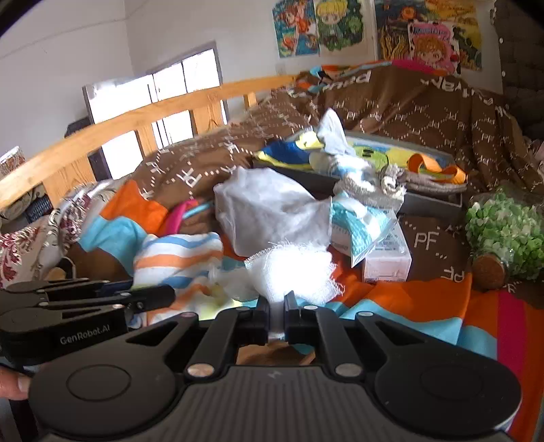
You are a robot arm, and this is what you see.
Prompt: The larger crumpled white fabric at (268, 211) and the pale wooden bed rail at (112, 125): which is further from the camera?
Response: The pale wooden bed rail

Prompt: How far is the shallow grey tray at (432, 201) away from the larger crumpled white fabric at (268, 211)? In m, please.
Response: 0.222 meters

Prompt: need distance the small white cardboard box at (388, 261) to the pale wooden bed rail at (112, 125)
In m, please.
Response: 0.594 meters

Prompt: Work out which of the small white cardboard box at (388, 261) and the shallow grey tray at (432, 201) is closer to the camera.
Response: The small white cardboard box

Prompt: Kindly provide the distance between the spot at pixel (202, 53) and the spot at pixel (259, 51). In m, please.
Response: 0.508 meters

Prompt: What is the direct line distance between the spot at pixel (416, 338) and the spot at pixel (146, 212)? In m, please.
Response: 0.349 meters

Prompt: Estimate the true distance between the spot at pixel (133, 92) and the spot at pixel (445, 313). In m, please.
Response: 2.435 meters

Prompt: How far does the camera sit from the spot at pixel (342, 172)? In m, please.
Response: 0.373 meters

